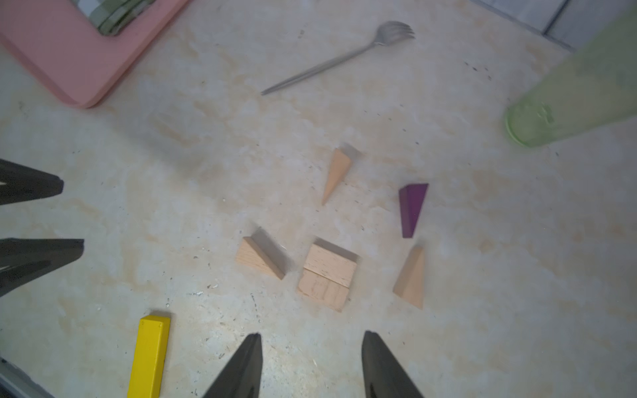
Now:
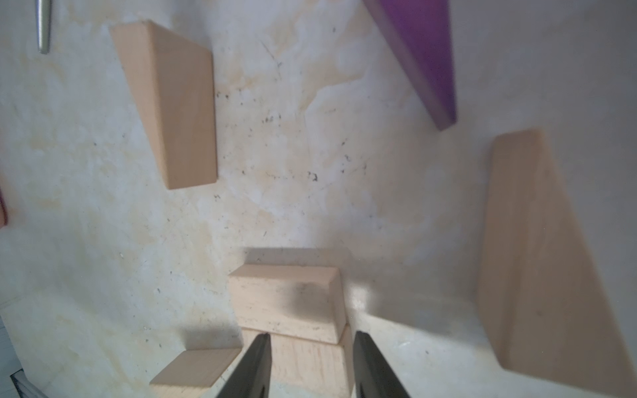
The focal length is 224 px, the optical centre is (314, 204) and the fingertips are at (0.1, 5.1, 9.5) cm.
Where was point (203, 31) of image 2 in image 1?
[351, 161]
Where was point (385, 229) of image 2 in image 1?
[377, 256]
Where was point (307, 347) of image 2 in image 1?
[334, 285]
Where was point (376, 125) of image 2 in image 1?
[388, 226]
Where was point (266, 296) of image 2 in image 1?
[327, 259]
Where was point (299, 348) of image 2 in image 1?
[330, 285]
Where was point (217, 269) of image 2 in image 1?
[295, 239]
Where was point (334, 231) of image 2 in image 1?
[360, 249]
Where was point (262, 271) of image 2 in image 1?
[327, 248]
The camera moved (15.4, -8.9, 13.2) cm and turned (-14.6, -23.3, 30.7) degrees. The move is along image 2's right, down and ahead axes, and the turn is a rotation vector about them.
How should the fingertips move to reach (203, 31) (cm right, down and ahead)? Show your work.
Match in image 1: (351, 161)
Lens distortion: small
With the camera's turn undone = (351, 161) rotated by (14.6, 23.3, -30.7) degrees = (408, 43)
Disparity in x = 408 − 203 = 205 px
Pixels from centre = 408 − 314 = 94 px
Depth = (focal length × move right − pixels from centre × move ahead) ÷ disparity = (224 × 15.4 − 94 × 13.2) ÷ 205 = (3449.6 − 1240.8) ÷ 205 = 2208.8 ÷ 205 = 10.8 cm
Right of the camera ≈ -5.4 cm
Down from the camera ≈ -7.8 cm
From the fingertips = (right, down, depth) − fingertips = (-5.4, -7.8, 10.8) − (0.1, 5.1, 9.5) = (-5.5, -12.9, 1.3) cm
Between the fingers? no
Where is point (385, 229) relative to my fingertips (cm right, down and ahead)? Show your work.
Match in image 1: (377, 256)
Lens distortion: small
With the camera's turn undone = (377, 256) rotated by (14.6, 23.3, -30.7) degrees = (498, 128)
Disparity in x = 498 − 385 = 113 px
Pixels from centre = 498 − 314 = 184 px
Depth = (focal length × move right − pixels from centre × move ahead) ÷ disparity = (224 × 15.4 − 184 × 13.2) ÷ 113 = (3449.6 − 2428.8) ÷ 113 = 1020.8 ÷ 113 = 9.0 cm
Right of the camera = (x − centre x) × depth ÷ focal length = (385 − 314) × 9.0 ÷ 224 = 2.9 cm
Down from the camera = (y − centre y) × depth ÷ focal length = (229 − 204) × 9.0 ÷ 224 = 1.0 cm
From the fingertips = (right, down, depth) − fingertips = (2.9, 1.0, 9.0) − (0.1, 5.1, 9.5) = (2.8, -4.1, -0.5) cm
Between the fingers? no
